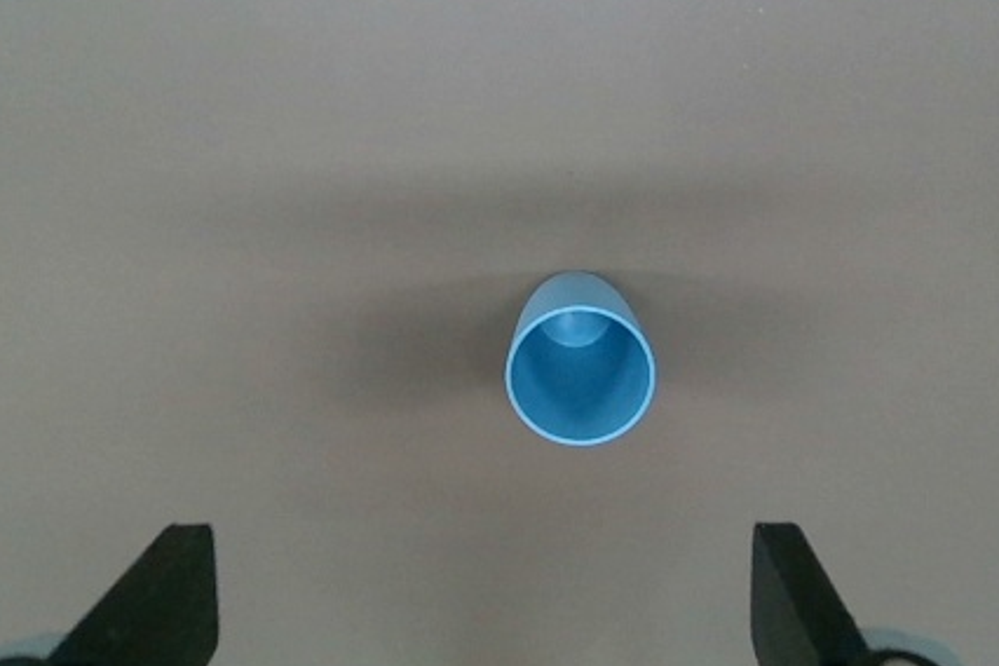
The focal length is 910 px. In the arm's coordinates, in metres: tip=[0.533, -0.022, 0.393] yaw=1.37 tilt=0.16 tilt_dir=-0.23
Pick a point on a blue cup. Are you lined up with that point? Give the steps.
Blue cup: pixel (580, 359)
Spot straight below the gripper: (530, 141)
Gap right in the image ≈ 0.029 m
Gap up in the image ≈ -0.138 m
Image right, in the arm's axes = (cos(yaw), sin(yaw)) = (cos(1.37), sin(1.37)) = (0.199, 0.980)
Image up, in the arm's axes = (-sin(yaw), cos(yaw)) = (-0.980, 0.199)
Move = gap right × image right + gap up × image up = 0.029 × (0.199, 0.980) + (-0.138) × (-0.980, 0.199) = (0.141, 0.001) m
Goal = tip + move = (0.533, -0.022) + (0.141, 0.001) = (0.674, -0.021) m
Distance to move = √(0.141² + 0.001²) = 0.141 m
Lined up (within 0.02 m)? 0.141 ≥ 0.02, so no
